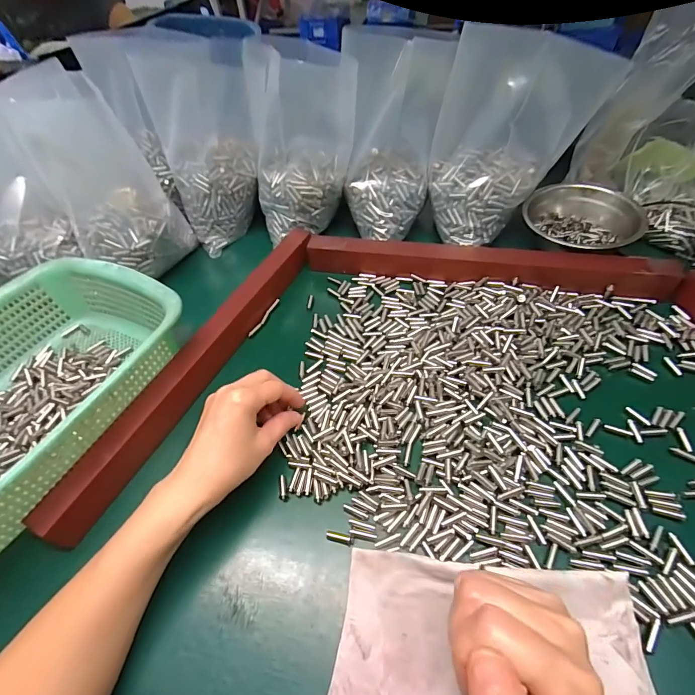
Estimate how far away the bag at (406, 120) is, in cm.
46.2
